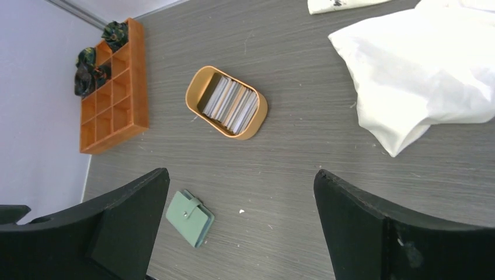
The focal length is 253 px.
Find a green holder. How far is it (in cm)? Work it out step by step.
Position in the image: (189, 217)
Opposite edges: (176, 230), (202, 204)
Size in the image = sqrt((202 - 176)**2 + (230 - 204)**2) = 37 px
Physical size ~ 8.0 cm
Distance = focal length * physical size / size in the image = 253 * 8.0 / 37 = 54.7 cm
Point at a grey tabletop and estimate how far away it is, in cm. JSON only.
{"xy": [303, 146], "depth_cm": 43.5}
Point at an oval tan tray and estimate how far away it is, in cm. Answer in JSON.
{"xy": [258, 119], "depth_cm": 46.4}
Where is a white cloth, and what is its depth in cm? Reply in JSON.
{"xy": [419, 76], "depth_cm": 29.5}
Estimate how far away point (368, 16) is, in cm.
41.1
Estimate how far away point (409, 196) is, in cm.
34.2
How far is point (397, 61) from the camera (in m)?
0.309
